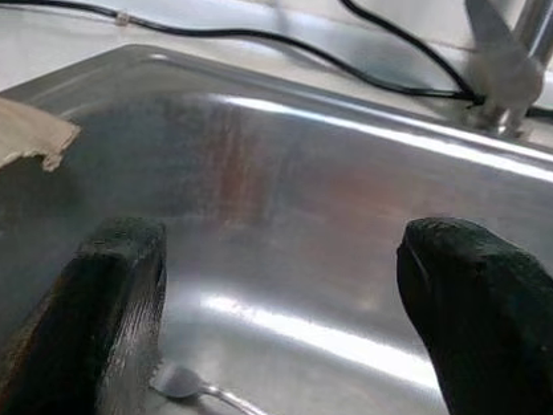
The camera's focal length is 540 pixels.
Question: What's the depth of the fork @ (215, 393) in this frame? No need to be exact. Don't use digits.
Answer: thirty-five centimetres

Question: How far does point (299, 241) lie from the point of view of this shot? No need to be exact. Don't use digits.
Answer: thirty-eight centimetres

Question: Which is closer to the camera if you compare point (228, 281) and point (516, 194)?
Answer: point (516, 194)

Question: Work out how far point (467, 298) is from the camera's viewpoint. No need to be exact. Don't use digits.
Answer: eight centimetres

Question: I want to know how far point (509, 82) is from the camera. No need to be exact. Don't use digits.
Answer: thirty-two centimetres

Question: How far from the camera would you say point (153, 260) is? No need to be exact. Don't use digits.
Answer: nine centimetres

